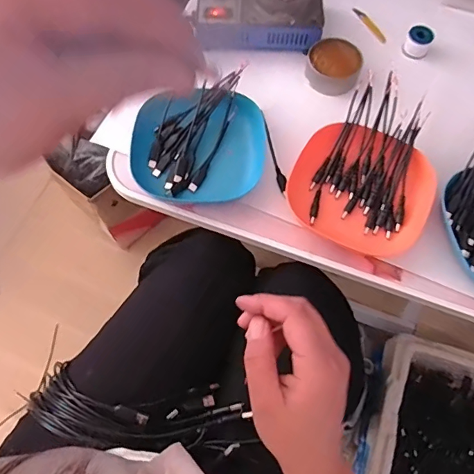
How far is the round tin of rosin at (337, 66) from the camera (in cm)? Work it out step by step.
Endpoints: (333, 37), (333, 96)
Physical size ~ 6.9 cm
Size in the image = 96 - 37 = 59 px
Focal length ~ 460 px
Distance from the camera = focal length * physical size / size in the image = 460 * 6.9 / 59 = 53.8 cm
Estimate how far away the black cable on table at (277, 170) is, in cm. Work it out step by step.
Endpoints: (263, 113), (283, 194)
Physical size ~ 9.1 cm
Size in the image = sqrt((283 - 263)**2 + (194 - 113)**2) = 83 px
Distance from the camera = focal length * physical size / size in the image = 460 * 9.1 / 83 = 50.4 cm
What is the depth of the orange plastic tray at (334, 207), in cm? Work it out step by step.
Endpoints: (292, 167), (429, 214)
Physical size ~ 15.1 cm
Size in the image = sqrt((429 - 292)**2 + (214 - 167)**2) = 145 px
Distance from the camera = focal length * physical size / size in the image = 460 * 15.1 / 145 = 47.9 cm
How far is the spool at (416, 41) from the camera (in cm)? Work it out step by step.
Endpoints: (426, 25), (409, 58)
Physical size ~ 4.4 cm
Size in the image = sqrt((426 - 409)**2 + (58 - 25)**2) = 37 px
Distance from the camera = focal length * physical size / size in the image = 460 * 4.4 / 37 = 54.7 cm
